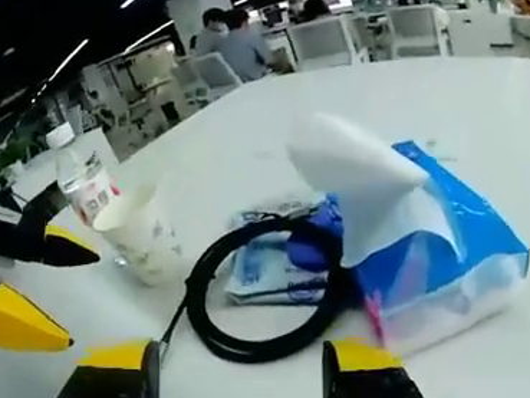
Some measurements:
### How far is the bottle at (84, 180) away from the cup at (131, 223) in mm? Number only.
94

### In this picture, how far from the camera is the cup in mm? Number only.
252

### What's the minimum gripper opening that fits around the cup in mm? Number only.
56

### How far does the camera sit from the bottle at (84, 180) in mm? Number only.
296

